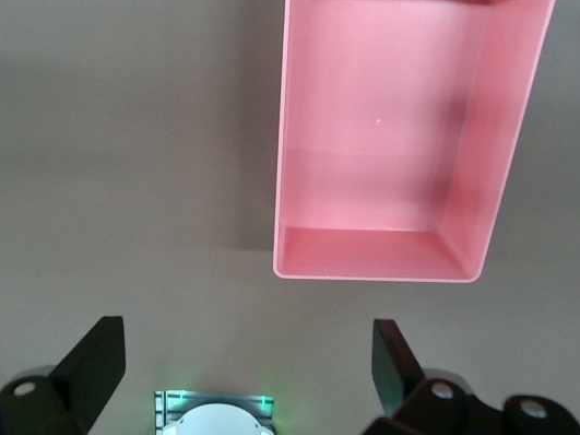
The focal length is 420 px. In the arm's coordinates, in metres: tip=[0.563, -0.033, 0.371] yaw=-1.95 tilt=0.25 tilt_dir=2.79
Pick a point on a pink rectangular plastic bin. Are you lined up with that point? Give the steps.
Pink rectangular plastic bin: at (407, 68)
Going straight down, the gripper lands at: (266, 114)
Gap right in the picture ≈ 0.166 m
Gap up in the picture ≈ 0.052 m
Picture right, in the arm's axes = (cos(yaw), sin(yaw)) = (cos(-1.95), sin(-1.95)) = (-0.370, -0.929)
Picture up, in the arm's axes = (-sin(yaw), cos(yaw)) = (0.929, -0.370)
Move = gap right × picture right + gap up × picture up = 0.166 × (-0.370, -0.929) + 0.052 × (0.929, -0.370) = (-0.013, -0.173) m
Goal = tip + move = (0.563, -0.033) + (-0.013, -0.173) = (0.550, -0.206) m
Distance to move = √((-0.013)² + (-0.173)²) = 0.173 m
Lined up (within 0.02 m)? 0.173 ≥ 0.02, so no
